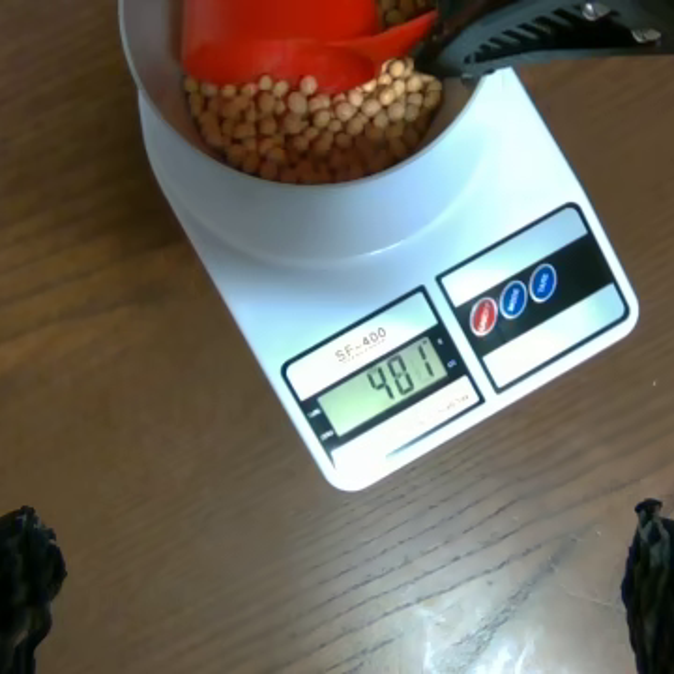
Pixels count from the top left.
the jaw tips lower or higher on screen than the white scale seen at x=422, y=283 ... lower
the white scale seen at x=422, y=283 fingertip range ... 166 mm
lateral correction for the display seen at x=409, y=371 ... right
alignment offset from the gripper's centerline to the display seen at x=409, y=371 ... right 27 mm, down 50 mm
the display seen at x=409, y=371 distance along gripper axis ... 148 mm
